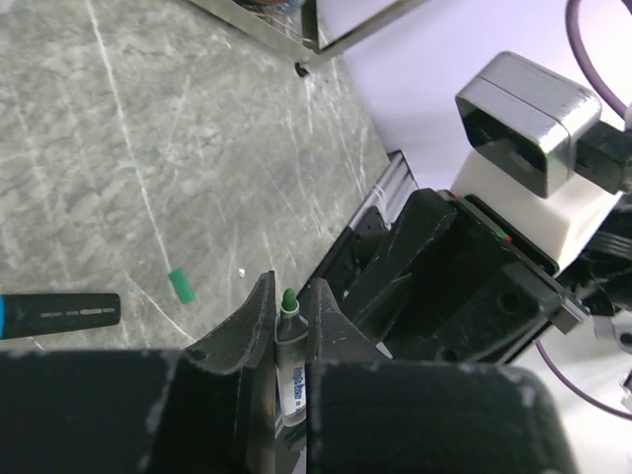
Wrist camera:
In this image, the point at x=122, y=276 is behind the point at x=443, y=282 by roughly 13.0cm.
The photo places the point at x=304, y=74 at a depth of 55.3cm.
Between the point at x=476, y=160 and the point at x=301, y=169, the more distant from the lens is the point at x=301, y=169.
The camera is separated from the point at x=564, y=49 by 56.5cm.
